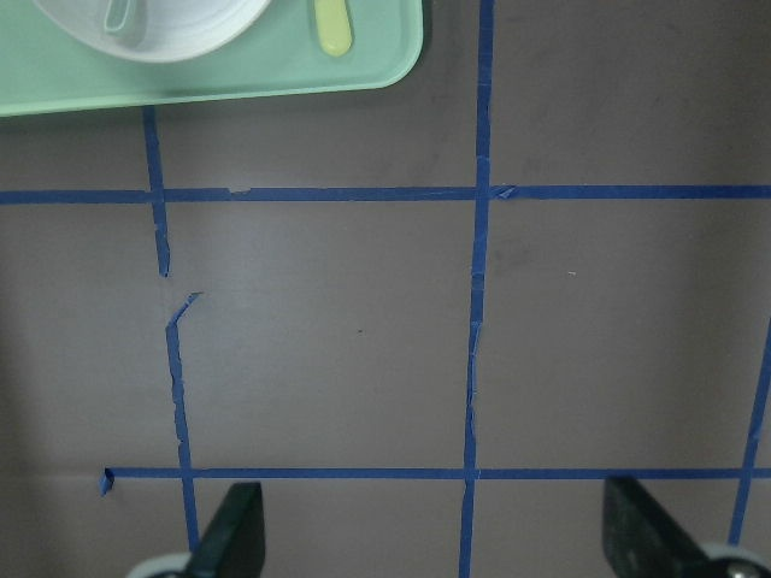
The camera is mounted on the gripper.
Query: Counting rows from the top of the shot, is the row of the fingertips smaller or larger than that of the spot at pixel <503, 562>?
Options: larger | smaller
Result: smaller
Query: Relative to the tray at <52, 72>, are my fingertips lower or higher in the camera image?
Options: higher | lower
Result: lower
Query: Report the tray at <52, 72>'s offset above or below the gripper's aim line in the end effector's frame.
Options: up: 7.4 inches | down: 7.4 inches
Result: up: 7.4 inches
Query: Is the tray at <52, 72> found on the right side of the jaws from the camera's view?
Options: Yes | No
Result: No
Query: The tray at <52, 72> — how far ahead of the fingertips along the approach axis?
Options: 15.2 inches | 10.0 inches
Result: 10.0 inches
